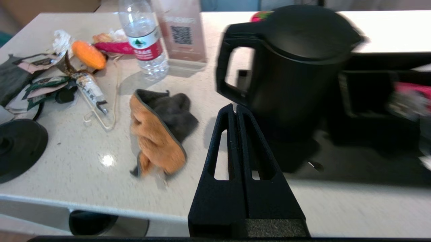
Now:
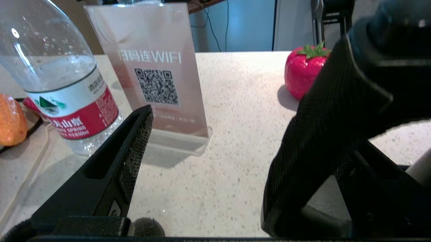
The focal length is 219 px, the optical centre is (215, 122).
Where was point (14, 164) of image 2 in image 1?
[105, 78]
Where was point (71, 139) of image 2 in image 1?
[144, 60]
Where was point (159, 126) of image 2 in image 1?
[181, 57]
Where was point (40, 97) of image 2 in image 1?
[136, 39]
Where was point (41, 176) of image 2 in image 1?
[122, 83]
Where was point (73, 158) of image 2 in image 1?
[135, 74]
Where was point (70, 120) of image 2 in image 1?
[146, 50]
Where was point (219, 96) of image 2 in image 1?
[211, 41]
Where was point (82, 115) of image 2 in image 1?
[151, 48]
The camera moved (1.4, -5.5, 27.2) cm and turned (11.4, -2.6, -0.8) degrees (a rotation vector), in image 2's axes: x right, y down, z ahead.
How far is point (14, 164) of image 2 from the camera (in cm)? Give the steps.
Match in image 1: (105, 78)
Lens distortion: small
Corrected for the turn = (105, 78) rotated by (-11.4, 2.6, 0.8) degrees = (120, 121)
Parallax in x = 120 − 14 = 106 px
Pixels from centre = 120 − 215 = -95 px
Depth = (focal length × move right − pixels from centre × move ahead) ÷ parallax = (219 × 1.4 − (-95) × 27.2) ÷ 106 = (306.6 − (-2584)) ÷ 106 = 2890.6 ÷ 106 = 27.3 cm
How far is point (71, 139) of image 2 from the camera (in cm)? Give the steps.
Match in image 1: (144, 60)
Lens distortion: small
Corrected for the turn = (144, 60) rotated by (-11.4, 2.6, 0.8) degrees = (158, 105)
Parallax in x = 158 − 71 = 87 px
Pixels from centre = 158 − 215 = -57 px
Depth = (focal length × move right − pixels from centre × move ahead) ÷ parallax = (219 × 1.4 − (-57) × 27.2) ÷ 87 = (306.6 − (-1550.4)) ÷ 87 = 1857 ÷ 87 = 21.3 cm
